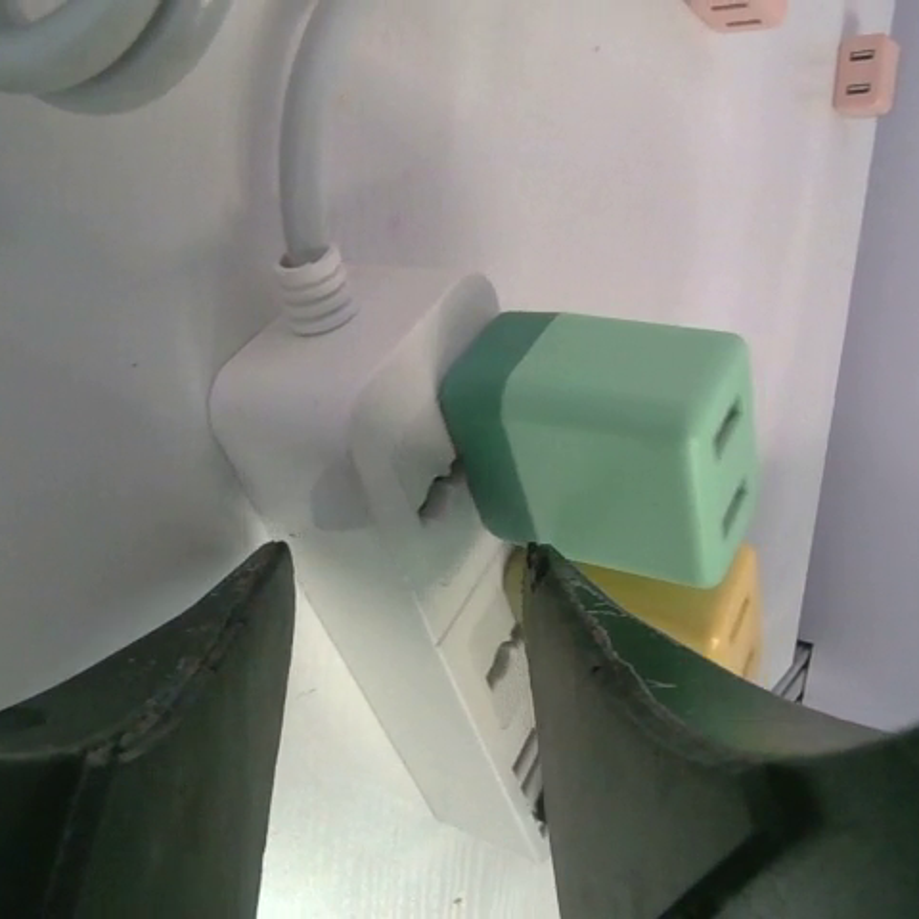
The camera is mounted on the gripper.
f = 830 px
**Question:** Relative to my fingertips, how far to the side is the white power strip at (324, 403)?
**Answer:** Around 0.5in to the left.

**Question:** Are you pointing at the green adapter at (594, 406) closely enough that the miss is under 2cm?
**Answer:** No

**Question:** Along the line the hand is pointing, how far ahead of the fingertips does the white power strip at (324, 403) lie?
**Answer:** Estimated 0.2in.

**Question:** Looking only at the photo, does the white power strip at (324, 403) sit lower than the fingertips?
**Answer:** No.

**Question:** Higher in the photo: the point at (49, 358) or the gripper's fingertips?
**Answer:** In the photo, the point at (49, 358) appears higher than the gripper's fingertips.

